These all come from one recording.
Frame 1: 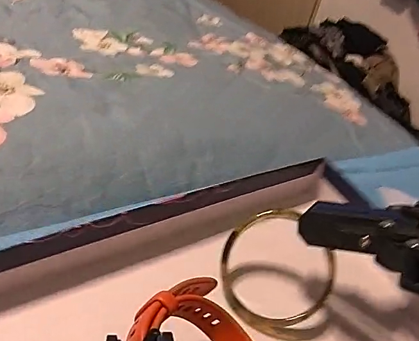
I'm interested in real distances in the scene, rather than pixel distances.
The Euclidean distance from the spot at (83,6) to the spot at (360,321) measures 0.868 m.
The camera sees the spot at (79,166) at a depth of 0.359 m.
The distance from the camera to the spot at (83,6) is 0.839 m.
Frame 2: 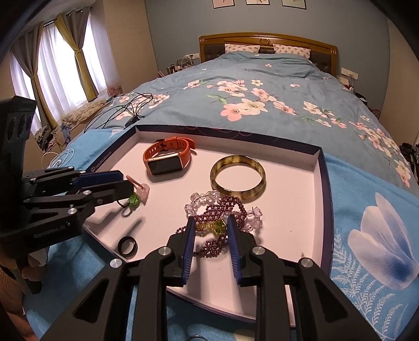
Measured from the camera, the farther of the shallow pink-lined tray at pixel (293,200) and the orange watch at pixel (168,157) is the orange watch.
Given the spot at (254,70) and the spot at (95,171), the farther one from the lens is the spot at (254,70).
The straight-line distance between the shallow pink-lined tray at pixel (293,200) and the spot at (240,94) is 0.484 m.
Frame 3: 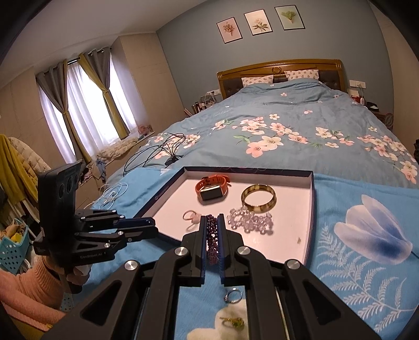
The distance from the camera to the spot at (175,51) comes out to 2.115 m.
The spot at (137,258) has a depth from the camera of 0.239 m.
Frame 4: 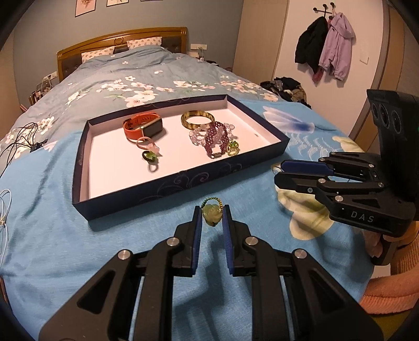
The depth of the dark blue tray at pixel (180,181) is 0.165 m.
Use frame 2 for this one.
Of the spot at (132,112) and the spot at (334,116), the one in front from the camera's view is the spot at (334,116).
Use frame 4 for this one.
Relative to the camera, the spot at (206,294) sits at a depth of 0.105 m.
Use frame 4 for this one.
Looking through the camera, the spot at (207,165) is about 0.169 m away.
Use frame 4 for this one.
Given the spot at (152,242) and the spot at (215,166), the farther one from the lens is the spot at (215,166).
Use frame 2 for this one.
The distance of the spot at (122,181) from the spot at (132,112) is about 0.743 m.
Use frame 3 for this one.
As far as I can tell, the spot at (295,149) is 0.486 m from the camera.
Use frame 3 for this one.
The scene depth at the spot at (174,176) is 0.379 m.
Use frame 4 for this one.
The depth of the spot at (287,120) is 0.356 m.
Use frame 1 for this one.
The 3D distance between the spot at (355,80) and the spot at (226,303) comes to 1.478 m.
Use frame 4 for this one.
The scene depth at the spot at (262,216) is 0.167 m.
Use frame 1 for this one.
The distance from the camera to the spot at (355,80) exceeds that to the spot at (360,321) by 1.268 m.
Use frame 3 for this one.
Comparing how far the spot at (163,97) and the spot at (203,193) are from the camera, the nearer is the spot at (203,193).
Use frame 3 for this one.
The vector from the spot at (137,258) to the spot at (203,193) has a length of 0.174 m.
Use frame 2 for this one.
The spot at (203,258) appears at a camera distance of 0.126 m.
